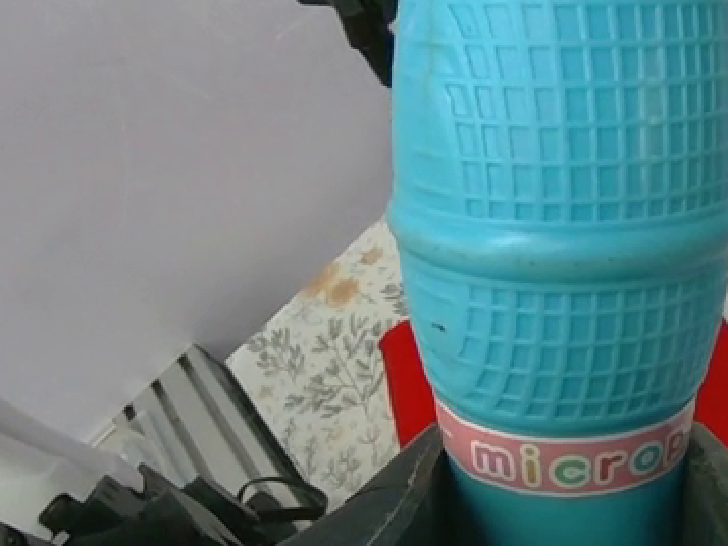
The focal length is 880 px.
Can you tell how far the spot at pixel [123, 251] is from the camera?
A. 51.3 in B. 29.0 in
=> B
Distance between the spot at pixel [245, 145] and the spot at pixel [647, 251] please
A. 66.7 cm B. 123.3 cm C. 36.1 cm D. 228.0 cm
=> A
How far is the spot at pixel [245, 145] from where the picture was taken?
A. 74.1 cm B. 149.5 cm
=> A
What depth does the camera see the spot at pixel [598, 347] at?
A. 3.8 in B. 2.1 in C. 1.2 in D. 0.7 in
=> A
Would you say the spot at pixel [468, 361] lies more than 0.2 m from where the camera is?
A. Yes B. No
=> B
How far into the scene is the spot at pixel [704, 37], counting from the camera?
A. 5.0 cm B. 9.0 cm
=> B
